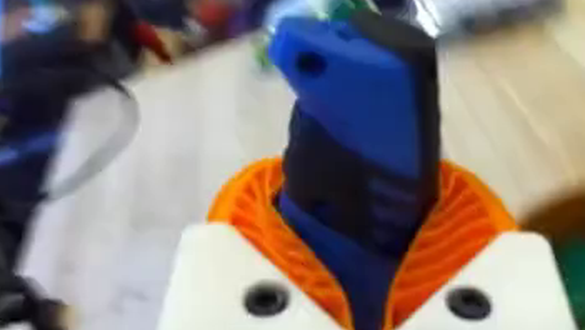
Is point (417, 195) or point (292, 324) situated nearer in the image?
point (292, 324)

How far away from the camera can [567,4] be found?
2.471 ft

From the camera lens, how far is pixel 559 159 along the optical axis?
567mm

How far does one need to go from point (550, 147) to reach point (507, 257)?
0.503m

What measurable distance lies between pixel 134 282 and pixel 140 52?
1.887 ft

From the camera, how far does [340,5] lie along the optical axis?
101.9cm

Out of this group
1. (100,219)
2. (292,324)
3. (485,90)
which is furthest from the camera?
(100,219)

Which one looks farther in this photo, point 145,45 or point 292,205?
point 145,45

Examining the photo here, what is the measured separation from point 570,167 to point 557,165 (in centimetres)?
1.2

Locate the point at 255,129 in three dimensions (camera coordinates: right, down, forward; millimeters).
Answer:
(-46, -46, 787)

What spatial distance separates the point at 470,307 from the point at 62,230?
2.371 ft

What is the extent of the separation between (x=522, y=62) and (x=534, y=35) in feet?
0.190

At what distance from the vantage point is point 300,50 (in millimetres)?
151

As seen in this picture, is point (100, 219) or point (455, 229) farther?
point (100, 219)

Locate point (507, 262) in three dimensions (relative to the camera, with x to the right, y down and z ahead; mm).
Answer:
(45, 20, 124)

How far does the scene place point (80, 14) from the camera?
1.610m

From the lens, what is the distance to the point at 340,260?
165 mm

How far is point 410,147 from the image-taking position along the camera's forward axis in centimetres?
15.0

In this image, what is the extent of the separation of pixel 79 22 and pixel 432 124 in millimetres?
1578

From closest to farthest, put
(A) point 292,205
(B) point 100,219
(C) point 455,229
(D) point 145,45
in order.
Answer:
(C) point 455,229 → (A) point 292,205 → (B) point 100,219 → (D) point 145,45

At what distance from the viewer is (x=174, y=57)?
1.181 m

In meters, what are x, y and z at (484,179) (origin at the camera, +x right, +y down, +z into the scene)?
(0.188, 0.014, 0.586)

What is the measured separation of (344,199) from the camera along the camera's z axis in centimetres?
16.0
